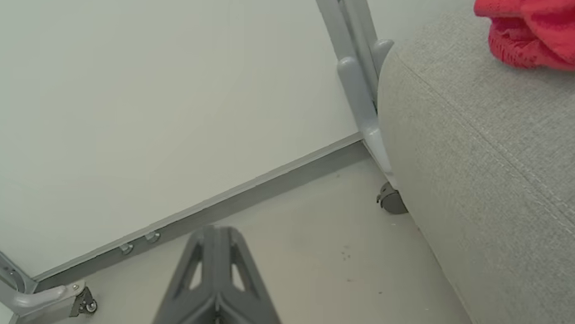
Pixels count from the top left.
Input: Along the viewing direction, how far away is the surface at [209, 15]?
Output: 74.7 centimetres.
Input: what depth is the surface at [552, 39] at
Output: 30.5 centimetres.
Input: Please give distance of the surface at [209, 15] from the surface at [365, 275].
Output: 52.7 centimetres.
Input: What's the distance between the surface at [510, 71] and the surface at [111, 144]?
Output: 72.0 centimetres.
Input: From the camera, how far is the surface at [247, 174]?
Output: 92.0 centimetres.
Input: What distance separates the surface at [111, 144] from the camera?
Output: 83.3 centimetres.
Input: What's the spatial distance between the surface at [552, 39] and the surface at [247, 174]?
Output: 67.6 centimetres.
